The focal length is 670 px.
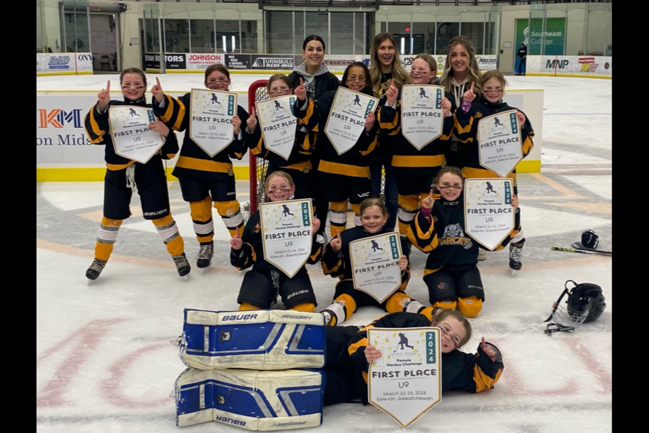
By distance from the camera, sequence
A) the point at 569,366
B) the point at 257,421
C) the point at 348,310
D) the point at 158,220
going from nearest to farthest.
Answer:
1. the point at 257,421
2. the point at 569,366
3. the point at 348,310
4. the point at 158,220

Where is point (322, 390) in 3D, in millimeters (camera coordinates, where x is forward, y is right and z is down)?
(2635, -9, 678)

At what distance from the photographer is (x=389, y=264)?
366cm

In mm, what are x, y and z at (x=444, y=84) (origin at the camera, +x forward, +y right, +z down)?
(4344, 774, -852)

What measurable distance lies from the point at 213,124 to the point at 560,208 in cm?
357

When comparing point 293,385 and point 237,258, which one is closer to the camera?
point 293,385

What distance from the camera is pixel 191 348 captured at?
8.55ft

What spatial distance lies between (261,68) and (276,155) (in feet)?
68.8

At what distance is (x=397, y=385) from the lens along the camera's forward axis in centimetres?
260

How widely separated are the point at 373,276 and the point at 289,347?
1.14 metres

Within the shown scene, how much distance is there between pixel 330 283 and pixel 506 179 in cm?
133

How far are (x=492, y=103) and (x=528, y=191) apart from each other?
303cm

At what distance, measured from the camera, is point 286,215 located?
11.6 ft

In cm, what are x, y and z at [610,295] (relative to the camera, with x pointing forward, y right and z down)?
(407, 173, 48)

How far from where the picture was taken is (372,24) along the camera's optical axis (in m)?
26.8

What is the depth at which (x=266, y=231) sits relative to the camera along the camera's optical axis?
3551 millimetres

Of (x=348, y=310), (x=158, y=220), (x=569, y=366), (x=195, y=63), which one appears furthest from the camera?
(x=195, y=63)

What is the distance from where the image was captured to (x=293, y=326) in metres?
2.67

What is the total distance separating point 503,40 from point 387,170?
945 inches

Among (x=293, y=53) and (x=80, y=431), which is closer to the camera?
(x=80, y=431)

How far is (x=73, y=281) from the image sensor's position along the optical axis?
174 inches

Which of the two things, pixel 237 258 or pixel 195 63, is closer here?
pixel 237 258

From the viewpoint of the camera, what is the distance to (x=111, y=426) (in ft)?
8.62
